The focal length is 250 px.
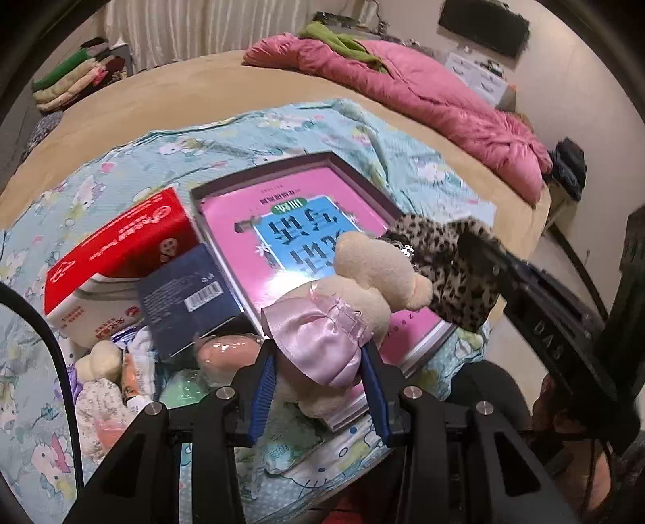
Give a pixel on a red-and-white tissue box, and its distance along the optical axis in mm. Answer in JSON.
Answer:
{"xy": [117, 258], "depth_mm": 151}

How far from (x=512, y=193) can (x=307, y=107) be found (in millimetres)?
593

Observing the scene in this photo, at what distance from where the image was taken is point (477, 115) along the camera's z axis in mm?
572

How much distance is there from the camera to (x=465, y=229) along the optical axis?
0.15 metres

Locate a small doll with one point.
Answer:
[101,363]

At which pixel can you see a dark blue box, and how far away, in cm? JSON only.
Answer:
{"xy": [190, 298], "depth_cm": 16.7}

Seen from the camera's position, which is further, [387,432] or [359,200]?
[359,200]

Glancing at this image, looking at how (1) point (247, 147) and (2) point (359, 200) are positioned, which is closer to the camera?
(2) point (359, 200)

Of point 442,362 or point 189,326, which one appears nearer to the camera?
point 189,326

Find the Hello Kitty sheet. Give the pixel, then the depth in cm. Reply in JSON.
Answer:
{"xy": [282, 125], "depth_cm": 43.7}

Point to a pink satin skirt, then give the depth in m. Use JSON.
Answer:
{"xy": [343, 306], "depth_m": 0.110}

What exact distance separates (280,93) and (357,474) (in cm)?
82.4

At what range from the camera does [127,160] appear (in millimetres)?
328

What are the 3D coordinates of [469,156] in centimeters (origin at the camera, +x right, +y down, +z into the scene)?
(41.8, -35.1, 53.6)

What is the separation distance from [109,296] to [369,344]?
0.694 feet

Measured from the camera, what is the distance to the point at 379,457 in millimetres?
193

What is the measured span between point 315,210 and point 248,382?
265 millimetres

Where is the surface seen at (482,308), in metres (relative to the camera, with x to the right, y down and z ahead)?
(0.110, 0.018, 0.142)

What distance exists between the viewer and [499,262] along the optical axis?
121mm

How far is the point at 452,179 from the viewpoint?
16.54 inches

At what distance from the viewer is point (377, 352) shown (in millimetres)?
103

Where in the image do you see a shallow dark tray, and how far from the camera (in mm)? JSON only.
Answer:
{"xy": [361, 187], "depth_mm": 336}

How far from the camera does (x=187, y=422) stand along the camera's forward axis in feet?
0.21
